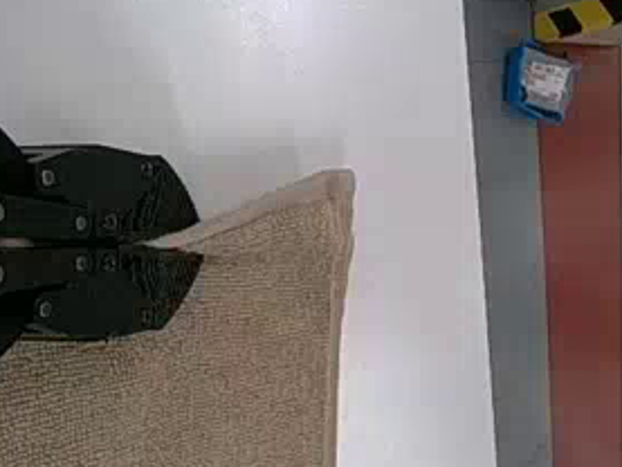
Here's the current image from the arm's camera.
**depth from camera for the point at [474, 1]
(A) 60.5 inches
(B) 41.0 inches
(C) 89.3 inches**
(A) 60.5 inches

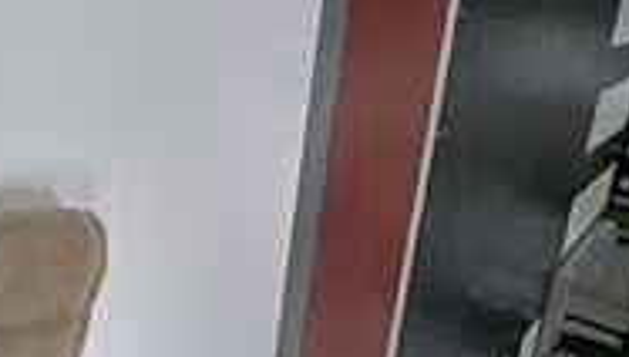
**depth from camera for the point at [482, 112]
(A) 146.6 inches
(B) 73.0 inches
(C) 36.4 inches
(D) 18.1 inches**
(A) 146.6 inches

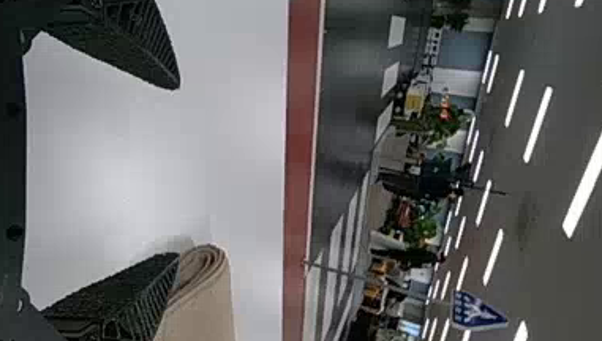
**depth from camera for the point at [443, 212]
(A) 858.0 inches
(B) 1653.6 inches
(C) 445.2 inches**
(C) 445.2 inches

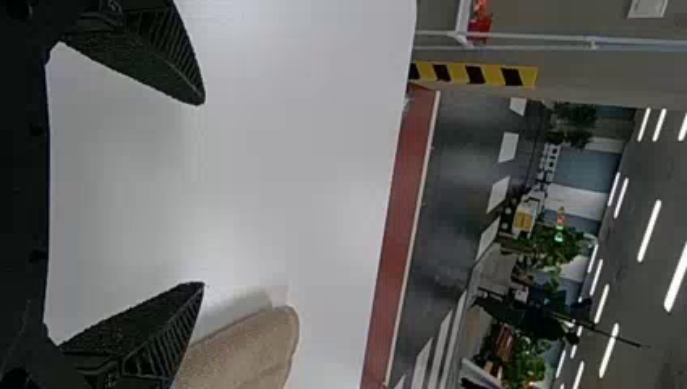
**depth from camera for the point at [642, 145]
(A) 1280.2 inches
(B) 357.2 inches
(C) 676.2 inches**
(B) 357.2 inches

